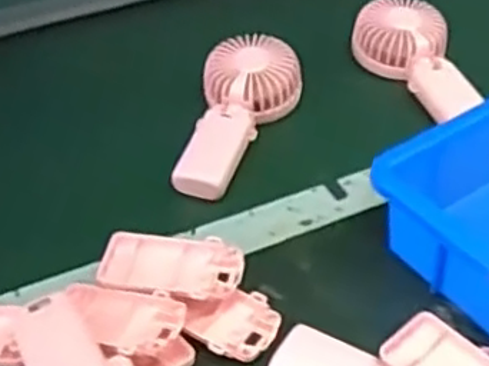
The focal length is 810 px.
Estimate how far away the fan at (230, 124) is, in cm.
69.6
